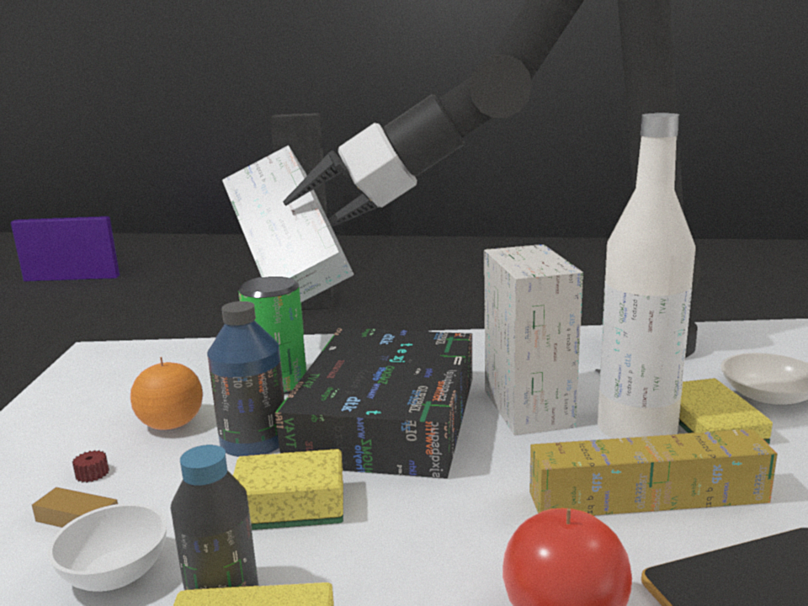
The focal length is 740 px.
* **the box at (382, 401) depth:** 68.5 cm
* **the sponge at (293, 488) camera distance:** 59.4 cm
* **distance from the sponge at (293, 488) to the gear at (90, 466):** 21.3 cm
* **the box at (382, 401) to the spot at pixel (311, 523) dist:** 13.2 cm
